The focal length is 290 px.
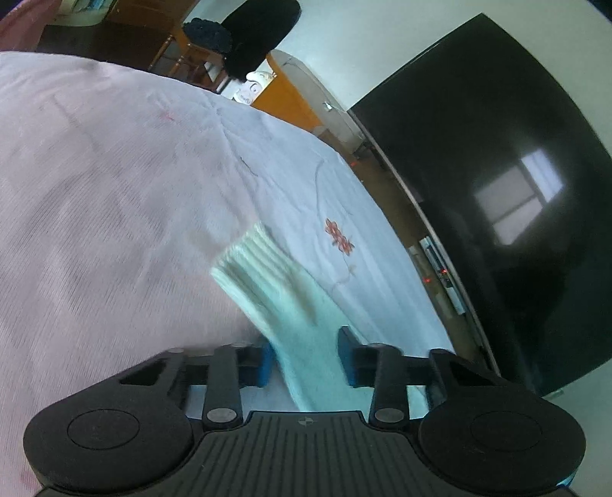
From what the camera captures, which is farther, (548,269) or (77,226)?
(548,269)

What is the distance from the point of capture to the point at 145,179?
0.11 meters

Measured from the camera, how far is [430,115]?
30.11 inches

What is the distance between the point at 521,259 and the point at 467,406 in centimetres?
84.0

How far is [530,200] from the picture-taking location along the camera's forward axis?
0.62 meters

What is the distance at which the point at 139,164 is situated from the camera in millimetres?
112

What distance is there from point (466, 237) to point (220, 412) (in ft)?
2.83

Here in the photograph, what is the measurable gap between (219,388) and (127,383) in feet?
0.10

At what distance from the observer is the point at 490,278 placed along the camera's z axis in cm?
71.9

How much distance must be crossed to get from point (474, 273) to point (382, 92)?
2.220ft

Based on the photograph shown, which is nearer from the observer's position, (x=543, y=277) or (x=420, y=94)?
(x=543, y=277)

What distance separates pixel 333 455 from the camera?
0.05 meters

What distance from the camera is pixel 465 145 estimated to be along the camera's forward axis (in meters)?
0.72

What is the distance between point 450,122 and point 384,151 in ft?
0.81

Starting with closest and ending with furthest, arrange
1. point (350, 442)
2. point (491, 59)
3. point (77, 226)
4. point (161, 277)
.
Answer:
point (350, 442) → point (77, 226) → point (161, 277) → point (491, 59)

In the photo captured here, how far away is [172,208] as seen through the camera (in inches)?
4.69

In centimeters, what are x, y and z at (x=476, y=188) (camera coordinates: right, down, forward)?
(50.6, -22.8, 71.8)

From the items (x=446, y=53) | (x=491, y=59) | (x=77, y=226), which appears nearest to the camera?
(x=77, y=226)

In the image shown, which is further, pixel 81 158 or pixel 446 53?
pixel 446 53

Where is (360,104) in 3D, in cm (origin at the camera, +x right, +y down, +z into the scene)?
(19.8, -58.0, 89.8)

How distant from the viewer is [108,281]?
8.1cm

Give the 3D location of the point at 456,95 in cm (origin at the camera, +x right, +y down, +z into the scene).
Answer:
(48.3, -54.6, 70.2)

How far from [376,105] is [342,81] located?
0.50 meters
